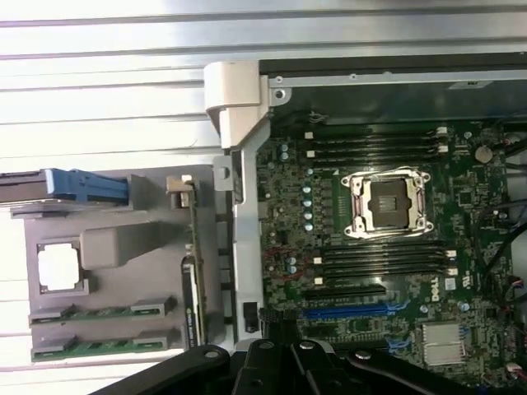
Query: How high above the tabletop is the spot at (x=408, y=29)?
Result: Its height is 0.00 m.
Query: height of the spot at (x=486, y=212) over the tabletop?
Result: It's 0.03 m up.
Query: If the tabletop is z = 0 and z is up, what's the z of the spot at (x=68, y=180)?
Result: It's 0.15 m up.
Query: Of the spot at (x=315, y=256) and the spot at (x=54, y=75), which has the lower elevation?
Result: The spot at (x=54, y=75) is lower.
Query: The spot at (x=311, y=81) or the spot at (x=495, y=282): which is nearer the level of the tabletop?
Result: It's the spot at (x=495, y=282).
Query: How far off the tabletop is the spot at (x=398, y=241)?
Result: Its height is 0.02 m.
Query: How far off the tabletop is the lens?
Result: It's 0.38 m up.
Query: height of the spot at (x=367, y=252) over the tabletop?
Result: It's 0.02 m up.
